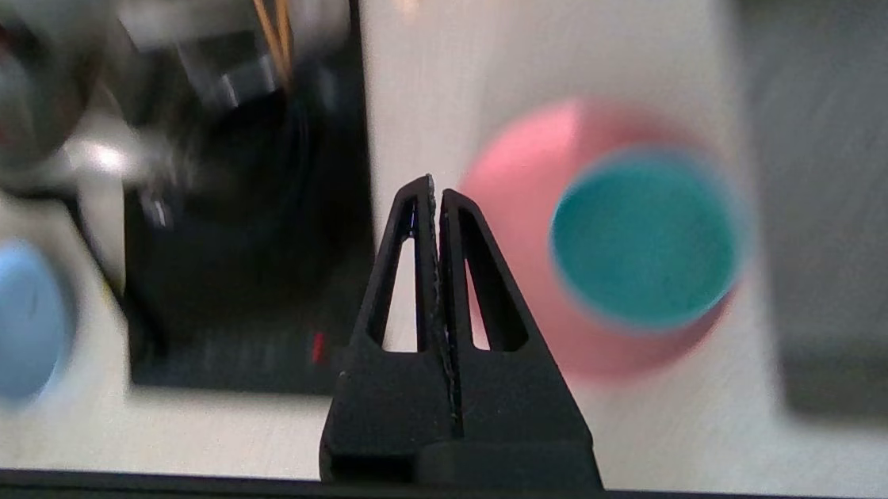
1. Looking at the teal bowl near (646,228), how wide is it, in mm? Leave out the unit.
126
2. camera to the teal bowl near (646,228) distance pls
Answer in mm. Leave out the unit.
360
